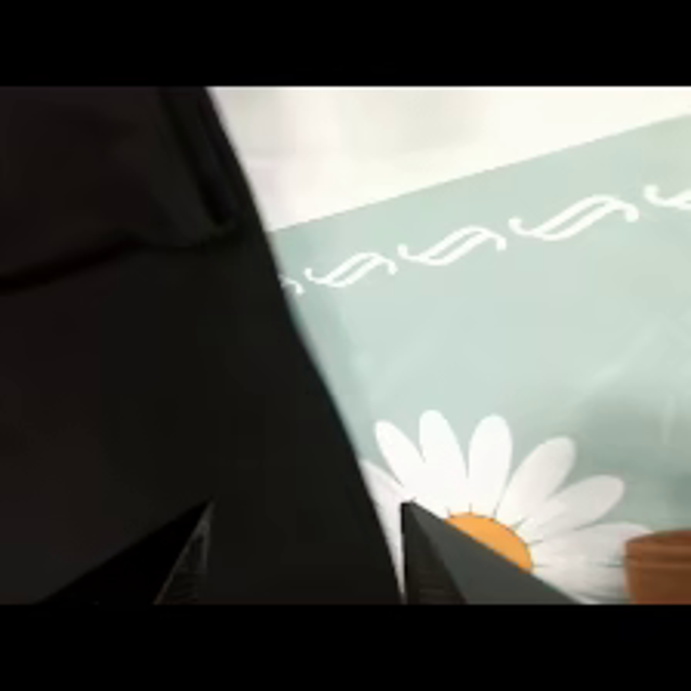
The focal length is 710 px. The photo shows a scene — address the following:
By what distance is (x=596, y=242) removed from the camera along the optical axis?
0.204 meters

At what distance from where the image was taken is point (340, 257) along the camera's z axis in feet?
0.787

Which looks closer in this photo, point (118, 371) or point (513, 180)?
point (513, 180)

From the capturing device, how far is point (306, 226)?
0.787 ft

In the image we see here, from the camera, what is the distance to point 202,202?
25.1 cm

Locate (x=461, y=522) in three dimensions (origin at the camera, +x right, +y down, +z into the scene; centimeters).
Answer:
(6.1, 5.3, 26.8)

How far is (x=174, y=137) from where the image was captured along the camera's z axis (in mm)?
242

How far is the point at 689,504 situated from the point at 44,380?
264mm

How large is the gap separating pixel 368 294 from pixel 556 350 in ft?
0.209

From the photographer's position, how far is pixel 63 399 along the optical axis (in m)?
0.329

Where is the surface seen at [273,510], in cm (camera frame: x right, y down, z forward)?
(-1.2, 5.4, 30.3)

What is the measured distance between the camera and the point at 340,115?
8.57 inches

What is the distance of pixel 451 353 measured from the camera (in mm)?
238

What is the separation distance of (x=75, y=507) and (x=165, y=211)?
0.524 ft

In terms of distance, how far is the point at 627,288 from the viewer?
0.206 meters

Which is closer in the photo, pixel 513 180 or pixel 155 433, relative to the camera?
pixel 513 180

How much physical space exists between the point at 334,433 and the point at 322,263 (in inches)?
2.67

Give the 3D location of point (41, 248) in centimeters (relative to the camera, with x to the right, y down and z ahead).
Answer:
(-10.6, -5.6, 29.0)

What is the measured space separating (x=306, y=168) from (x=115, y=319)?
10.9 centimetres

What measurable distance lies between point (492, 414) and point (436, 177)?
0.269 feet
